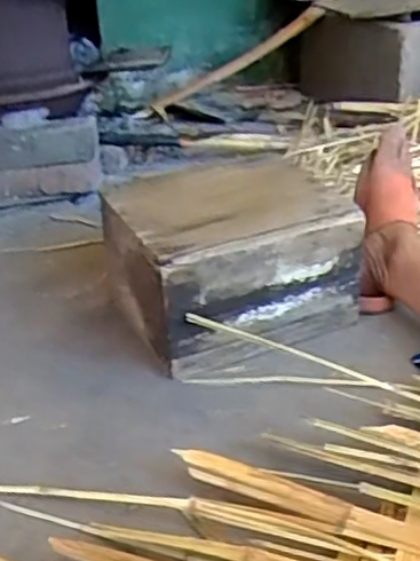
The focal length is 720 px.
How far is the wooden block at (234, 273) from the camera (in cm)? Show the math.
Endpoints: (102, 232), (362, 232)
Actual span ≈ 31.7 cm
Apparent span = 362 - 102 = 260 px
Distance from the camera = focal length · actual span / apparent span = 720 · 31.7 / 260 = 87.8 cm
